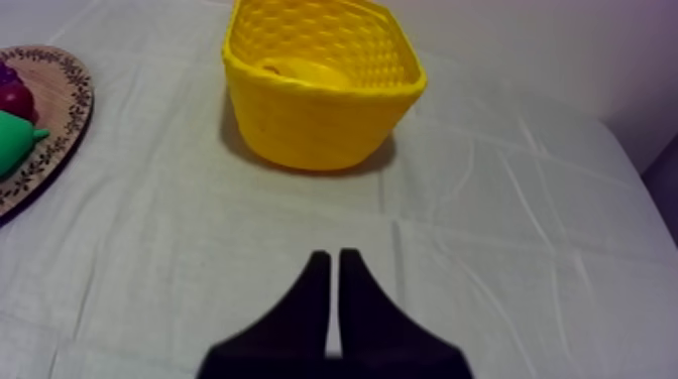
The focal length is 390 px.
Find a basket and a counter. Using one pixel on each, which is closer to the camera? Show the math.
Basket: pixel (313, 132), depth ≈ 31.4 cm
Counter: pixel (526, 222), depth ≈ 40.8 cm
Comparison: 31.4 < 40.8
Closer: basket
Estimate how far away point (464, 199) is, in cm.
40.2
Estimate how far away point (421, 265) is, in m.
0.329
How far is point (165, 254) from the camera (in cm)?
26.6
